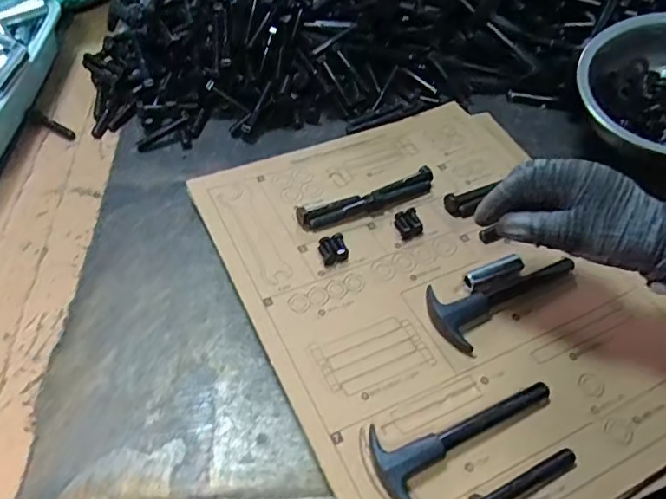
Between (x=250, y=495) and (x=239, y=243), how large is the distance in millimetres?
194

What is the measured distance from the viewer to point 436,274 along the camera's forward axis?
1.438ft

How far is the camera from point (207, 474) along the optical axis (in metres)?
0.345

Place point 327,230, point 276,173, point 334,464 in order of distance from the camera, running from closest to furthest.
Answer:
1. point 334,464
2. point 327,230
3. point 276,173

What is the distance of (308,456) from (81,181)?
1.140 ft

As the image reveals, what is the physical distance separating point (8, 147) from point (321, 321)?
38.4 centimetres

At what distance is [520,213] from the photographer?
0.361m

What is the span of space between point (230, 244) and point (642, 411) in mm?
326

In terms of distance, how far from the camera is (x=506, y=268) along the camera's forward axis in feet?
1.435

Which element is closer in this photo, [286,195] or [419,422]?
[419,422]

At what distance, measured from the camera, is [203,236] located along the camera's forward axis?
47.1 cm

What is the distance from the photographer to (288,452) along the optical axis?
35.5cm

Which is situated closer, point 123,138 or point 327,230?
point 327,230

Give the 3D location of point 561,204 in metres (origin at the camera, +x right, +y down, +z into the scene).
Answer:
(0.148, -0.029, 0.348)

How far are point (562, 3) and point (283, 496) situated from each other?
597 mm

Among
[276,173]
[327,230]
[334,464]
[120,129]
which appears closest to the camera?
[334,464]

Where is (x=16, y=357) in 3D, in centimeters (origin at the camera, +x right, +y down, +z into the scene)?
(-23.3, 8.0, 39.8)

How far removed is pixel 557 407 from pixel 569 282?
0.116 meters

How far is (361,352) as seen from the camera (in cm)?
38.9

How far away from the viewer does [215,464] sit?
34.9 cm

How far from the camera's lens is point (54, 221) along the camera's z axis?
48.8 cm

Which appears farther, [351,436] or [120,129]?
[120,129]

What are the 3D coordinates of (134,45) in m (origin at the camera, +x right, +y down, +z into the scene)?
(-0.212, -0.219, 0.578)
